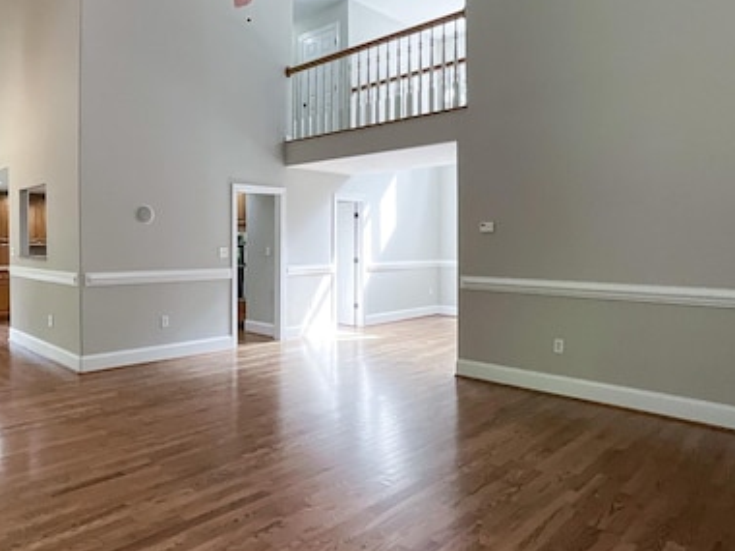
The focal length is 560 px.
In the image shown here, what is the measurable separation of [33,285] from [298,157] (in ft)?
11.5

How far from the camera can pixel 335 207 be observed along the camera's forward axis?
25.8 feet

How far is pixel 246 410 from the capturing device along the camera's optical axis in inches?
170

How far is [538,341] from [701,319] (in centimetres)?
120

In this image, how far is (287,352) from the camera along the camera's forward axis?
646 cm

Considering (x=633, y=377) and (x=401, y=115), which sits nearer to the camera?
(x=633, y=377)

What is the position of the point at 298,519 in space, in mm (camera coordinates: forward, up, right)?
(2744, -1134, -344)

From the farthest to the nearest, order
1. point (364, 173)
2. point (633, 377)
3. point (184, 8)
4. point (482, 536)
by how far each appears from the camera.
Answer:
point (364, 173), point (184, 8), point (633, 377), point (482, 536)

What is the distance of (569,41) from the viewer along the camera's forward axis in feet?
15.3

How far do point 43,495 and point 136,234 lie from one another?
10.4ft

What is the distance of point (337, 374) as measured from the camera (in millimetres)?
5574

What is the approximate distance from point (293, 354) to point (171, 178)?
94.1 inches

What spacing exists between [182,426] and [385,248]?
17.8 ft

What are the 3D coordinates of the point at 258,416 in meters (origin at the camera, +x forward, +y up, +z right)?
(4.20, -1.03, -0.84)

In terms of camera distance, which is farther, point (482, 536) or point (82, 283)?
point (82, 283)

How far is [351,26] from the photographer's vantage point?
8.55m

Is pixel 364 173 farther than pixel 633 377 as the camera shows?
Yes

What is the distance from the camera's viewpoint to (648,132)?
437 cm

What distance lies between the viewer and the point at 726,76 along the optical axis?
13.3 feet

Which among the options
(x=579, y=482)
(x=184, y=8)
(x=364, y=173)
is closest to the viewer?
(x=579, y=482)

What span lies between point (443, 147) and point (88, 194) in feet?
11.9

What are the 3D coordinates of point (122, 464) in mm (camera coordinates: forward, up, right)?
(3262, -1103, -1455)

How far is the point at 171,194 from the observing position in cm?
575
